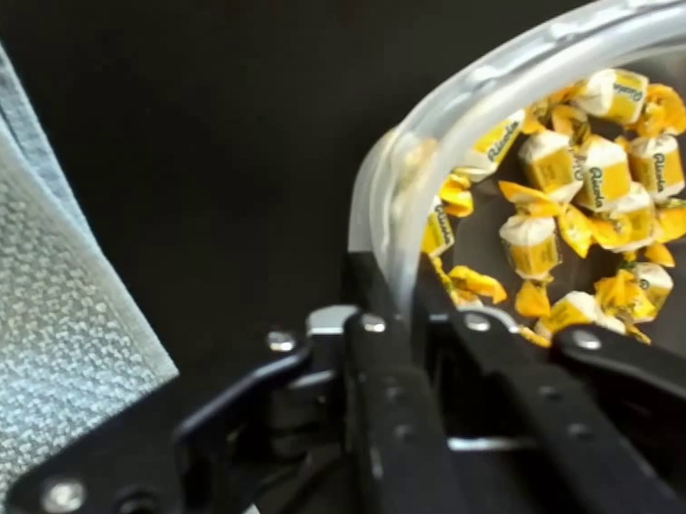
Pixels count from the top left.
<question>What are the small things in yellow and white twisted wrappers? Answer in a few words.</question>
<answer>Wrapped Ricola candies</answer>
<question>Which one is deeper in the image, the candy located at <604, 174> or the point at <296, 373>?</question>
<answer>the candy located at <604, 174></answer>
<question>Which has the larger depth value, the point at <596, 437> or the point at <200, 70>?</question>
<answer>the point at <200, 70></answer>
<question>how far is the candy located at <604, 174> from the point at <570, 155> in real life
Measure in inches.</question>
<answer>0.5 inches</answer>
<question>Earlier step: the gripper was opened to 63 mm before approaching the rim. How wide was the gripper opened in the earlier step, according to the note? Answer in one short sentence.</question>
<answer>The gripper was opened to 63 mm.</answer>
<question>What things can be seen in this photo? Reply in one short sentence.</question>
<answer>A clear container of wrapped candies, a light grey woven cloth, a dark surface and a black gripper are in view.</answer>
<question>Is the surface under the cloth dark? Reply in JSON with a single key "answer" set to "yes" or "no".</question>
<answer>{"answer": "yes"}</answer>
